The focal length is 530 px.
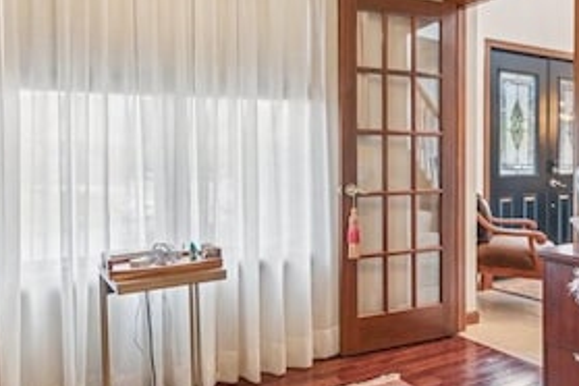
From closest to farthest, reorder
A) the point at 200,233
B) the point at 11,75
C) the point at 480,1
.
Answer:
the point at 11,75, the point at 200,233, the point at 480,1

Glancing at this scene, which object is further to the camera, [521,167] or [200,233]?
[521,167]

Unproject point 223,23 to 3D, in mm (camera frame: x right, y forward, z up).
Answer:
(-322, 2575, 844)

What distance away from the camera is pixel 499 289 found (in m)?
4.57

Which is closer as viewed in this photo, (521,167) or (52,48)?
(52,48)

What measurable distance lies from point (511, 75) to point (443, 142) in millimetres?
2122

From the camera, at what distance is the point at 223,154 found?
8.61 feet

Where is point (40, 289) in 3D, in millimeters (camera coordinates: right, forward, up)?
(-1046, 2306, -397)

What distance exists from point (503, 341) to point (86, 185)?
2.57 metres

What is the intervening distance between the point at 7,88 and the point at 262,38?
3.91 ft

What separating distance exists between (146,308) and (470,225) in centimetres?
213

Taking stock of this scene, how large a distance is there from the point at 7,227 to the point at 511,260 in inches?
132

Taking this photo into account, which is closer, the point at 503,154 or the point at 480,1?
the point at 480,1

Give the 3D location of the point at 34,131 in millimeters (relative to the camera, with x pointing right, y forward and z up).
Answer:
(-1056, 2228, 264)

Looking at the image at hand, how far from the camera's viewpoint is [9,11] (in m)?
2.14

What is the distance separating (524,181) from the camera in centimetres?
507

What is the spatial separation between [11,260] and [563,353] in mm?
2239

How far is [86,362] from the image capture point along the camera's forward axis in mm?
2398

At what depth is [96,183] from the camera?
7.66 ft

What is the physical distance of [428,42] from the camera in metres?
3.21

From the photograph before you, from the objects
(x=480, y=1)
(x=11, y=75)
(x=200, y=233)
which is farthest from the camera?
(x=480, y=1)

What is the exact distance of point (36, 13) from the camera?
2.19m

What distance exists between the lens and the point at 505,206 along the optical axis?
196 inches
